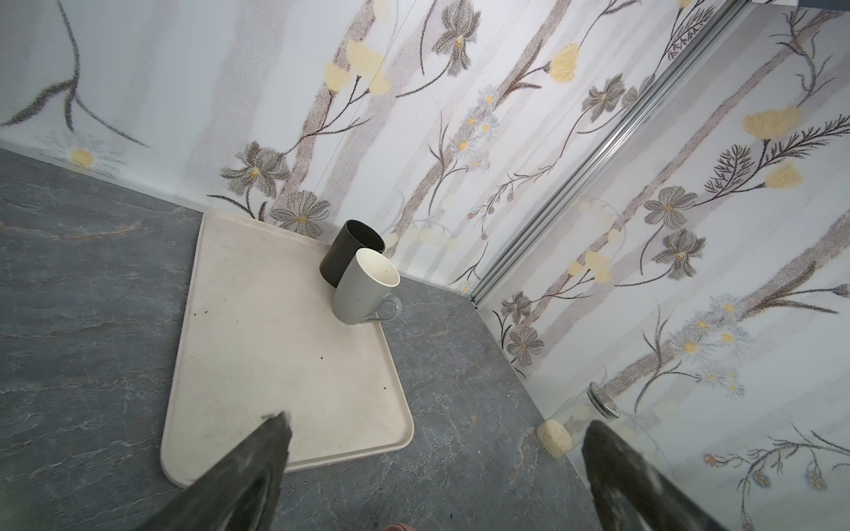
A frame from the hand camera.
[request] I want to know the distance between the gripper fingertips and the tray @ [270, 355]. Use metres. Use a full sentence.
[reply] The Euclidean distance from the gripper fingertips to the tray @ [270, 355] is 0.338 m.
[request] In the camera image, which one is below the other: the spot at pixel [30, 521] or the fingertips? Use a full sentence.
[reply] In the camera image, the spot at pixel [30, 521] is below the fingertips.
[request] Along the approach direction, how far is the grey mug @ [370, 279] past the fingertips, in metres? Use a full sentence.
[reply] Projected onto the approach axis, the distance from the fingertips to the grey mug @ [370, 279] comes to 0.316 m.
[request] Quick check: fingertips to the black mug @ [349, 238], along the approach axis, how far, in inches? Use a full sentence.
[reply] To be level with the black mug @ [349, 238], the gripper must still advance 15.8 in.
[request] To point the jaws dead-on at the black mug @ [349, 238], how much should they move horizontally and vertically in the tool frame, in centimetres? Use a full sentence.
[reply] The alignment correction needed for the black mug @ [349, 238] in the gripper frame is 13.6 cm left and 10.1 cm down.
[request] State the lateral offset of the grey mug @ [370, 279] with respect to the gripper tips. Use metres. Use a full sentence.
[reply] To line the gripper up with the grey mug @ [370, 279], it needs to move 0.089 m left.
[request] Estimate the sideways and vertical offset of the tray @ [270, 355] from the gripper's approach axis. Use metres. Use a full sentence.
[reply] The in-plane displacement from the gripper axis to the tray @ [270, 355] amounts to 0.197 m left and 0.168 m down.
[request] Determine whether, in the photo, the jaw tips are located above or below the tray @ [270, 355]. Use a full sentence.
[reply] The jaw tips appear below the tray @ [270, 355] in the photo.
